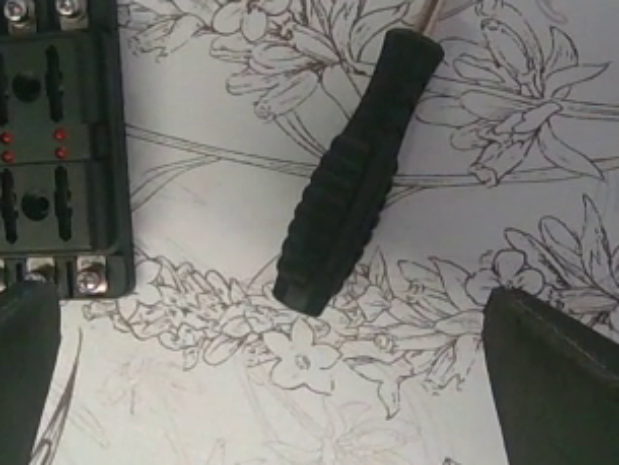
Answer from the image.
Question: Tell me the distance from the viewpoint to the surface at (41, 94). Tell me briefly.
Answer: Maybe 199 mm.

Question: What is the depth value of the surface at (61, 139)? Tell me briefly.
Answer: Around 200 mm.

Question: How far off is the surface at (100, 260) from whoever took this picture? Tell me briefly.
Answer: Depth: 215 mm.

